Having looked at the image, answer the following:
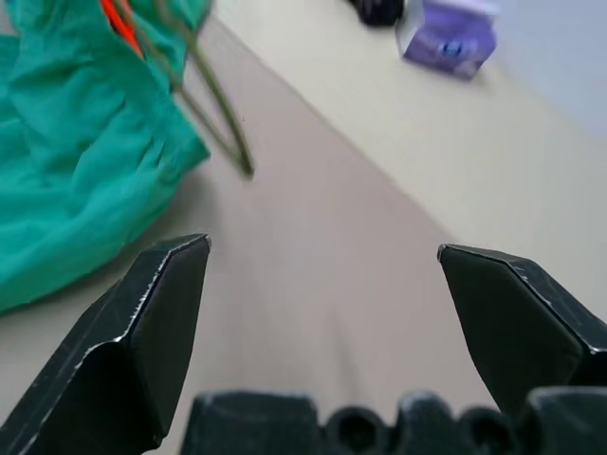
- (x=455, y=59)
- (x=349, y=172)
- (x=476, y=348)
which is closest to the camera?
(x=476, y=348)

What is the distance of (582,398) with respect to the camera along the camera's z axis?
4.8cm

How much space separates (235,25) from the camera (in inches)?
17.73

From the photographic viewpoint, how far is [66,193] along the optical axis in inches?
9.38

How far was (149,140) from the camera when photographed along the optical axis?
0.830ft

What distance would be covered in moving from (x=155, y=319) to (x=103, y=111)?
24.6cm

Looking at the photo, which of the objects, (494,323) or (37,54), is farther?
(37,54)

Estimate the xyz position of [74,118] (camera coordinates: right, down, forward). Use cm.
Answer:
(-15.7, -7.2, 26.0)

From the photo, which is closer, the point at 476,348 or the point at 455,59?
the point at 476,348

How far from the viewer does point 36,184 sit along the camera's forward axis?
0.242 metres

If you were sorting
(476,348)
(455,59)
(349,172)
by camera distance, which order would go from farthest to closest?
(455,59) > (349,172) > (476,348)

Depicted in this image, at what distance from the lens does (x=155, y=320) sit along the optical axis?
0.064 metres

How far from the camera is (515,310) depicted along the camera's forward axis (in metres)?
0.070

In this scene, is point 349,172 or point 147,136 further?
point 349,172

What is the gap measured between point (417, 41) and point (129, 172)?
442 mm

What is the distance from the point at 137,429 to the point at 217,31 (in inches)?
17.78

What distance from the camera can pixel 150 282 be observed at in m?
0.066

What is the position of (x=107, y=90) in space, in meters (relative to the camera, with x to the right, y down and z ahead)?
(-0.136, -0.093, 0.264)

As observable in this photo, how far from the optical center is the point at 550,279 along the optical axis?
69 mm

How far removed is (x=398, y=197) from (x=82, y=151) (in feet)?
0.907

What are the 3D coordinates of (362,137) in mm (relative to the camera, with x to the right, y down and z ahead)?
(69, -91, 410)

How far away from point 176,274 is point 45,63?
0.277m

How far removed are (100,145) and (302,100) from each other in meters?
0.228
